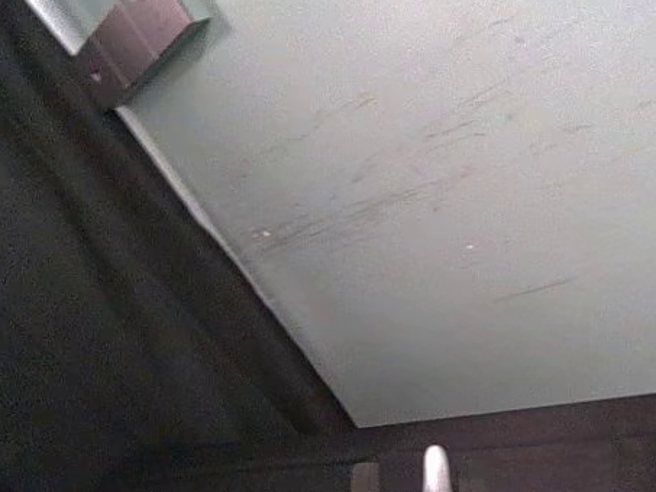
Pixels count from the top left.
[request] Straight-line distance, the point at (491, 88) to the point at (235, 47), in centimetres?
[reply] 35.8
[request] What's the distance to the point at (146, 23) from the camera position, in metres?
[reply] 0.806
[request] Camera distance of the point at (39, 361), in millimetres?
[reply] 898
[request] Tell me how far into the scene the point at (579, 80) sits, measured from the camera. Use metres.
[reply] 0.596
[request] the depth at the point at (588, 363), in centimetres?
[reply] 76.5
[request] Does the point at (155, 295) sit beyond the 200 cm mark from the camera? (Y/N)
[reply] N
